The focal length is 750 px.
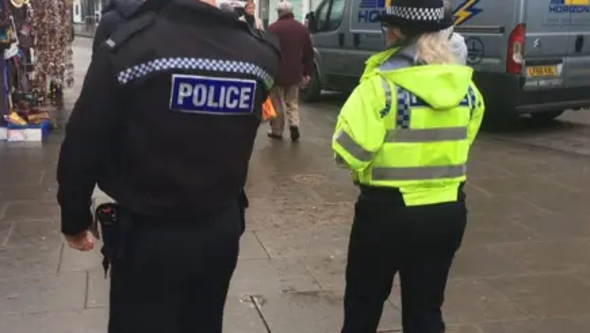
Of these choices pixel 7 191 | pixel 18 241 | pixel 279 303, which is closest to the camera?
pixel 279 303

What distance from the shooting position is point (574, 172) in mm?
8026

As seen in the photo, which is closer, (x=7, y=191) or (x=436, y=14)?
(x=436, y=14)

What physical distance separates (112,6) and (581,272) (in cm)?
379

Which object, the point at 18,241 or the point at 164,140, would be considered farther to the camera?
the point at 18,241

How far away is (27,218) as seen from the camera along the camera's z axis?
598 centimetres

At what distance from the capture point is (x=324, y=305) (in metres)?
4.34

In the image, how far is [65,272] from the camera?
15.6 ft

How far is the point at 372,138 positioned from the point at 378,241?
16.7 inches

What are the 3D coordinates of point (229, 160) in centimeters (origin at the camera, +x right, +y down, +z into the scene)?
(-21, -2, 236)

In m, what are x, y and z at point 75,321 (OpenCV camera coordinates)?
(-1.20, 0.84, 4.02)

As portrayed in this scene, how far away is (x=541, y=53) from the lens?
1009 cm

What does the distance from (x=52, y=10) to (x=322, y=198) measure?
6.28 meters

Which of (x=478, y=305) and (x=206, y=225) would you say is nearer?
(x=206, y=225)

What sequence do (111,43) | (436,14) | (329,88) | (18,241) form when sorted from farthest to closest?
1. (329,88)
2. (18,241)
3. (436,14)
4. (111,43)

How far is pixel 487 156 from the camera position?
8.85 metres

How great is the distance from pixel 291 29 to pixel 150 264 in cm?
750

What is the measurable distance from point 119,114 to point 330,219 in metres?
4.04

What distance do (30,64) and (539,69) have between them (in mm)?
7049

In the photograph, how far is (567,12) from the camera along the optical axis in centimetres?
1017

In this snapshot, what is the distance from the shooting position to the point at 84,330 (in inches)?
154

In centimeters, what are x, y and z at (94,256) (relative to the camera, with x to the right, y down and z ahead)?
(-137, 61, 503)

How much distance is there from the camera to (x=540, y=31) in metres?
10.0
